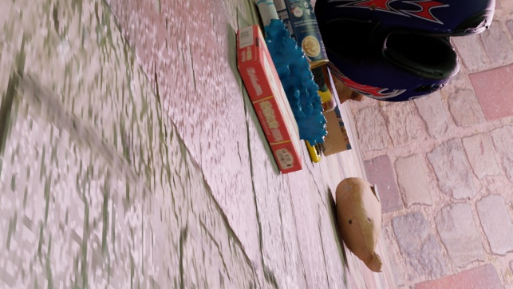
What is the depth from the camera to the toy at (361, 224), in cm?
126.8
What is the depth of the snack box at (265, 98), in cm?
78.7
